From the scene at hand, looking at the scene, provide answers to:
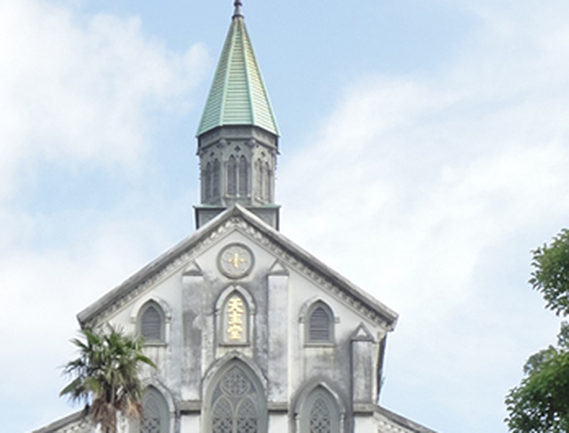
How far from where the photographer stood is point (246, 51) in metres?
59.9

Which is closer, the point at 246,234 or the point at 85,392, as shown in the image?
the point at 85,392

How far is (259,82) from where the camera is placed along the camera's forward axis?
59465 millimetres

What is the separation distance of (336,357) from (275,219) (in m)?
10.0

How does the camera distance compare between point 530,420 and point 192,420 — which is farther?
point 192,420

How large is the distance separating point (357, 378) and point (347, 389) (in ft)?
1.63

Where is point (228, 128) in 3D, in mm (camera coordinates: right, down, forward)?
(-2064, -3219, 57483)

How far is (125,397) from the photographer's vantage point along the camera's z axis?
38.7m

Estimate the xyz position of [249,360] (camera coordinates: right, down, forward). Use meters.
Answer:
(-1.08, 4.43, 48.16)

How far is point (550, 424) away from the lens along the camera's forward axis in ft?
55.6

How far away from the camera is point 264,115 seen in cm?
5821

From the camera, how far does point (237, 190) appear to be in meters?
57.1

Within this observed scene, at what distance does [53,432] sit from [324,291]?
946cm

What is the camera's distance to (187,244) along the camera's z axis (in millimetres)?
49083

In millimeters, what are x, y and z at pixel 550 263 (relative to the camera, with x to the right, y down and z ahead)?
(2874, 516, 17061)

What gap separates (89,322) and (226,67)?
47.6 feet

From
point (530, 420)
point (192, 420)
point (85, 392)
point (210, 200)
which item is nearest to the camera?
point (530, 420)

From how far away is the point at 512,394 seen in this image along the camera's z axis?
17033mm

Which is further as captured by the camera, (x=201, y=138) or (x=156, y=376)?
(x=201, y=138)

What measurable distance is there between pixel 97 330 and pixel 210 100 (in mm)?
13751

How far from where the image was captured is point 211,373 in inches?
1889

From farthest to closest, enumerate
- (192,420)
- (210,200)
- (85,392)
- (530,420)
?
(210,200) > (192,420) > (85,392) > (530,420)

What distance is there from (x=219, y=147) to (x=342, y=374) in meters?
12.7
